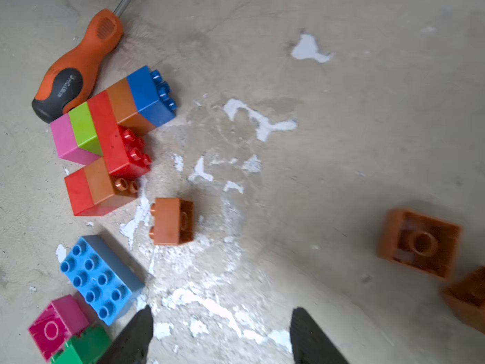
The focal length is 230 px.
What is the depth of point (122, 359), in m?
0.070
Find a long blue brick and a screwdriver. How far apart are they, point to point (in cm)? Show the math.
Long blue brick: at (108, 286), depth ≈ 18.3 cm
Screwdriver: at (69, 80), depth ≈ 20.2 cm
Gap in the image plane ≈ 16.5 cm
Depth gap = 20.2 − 18.3 = 1.9 cm
Distance = √(gap in the image plane² + depth gap²) = √(16.5² + 1.9²) = 16.6 cm
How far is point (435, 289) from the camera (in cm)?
15.4
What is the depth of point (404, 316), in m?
0.156
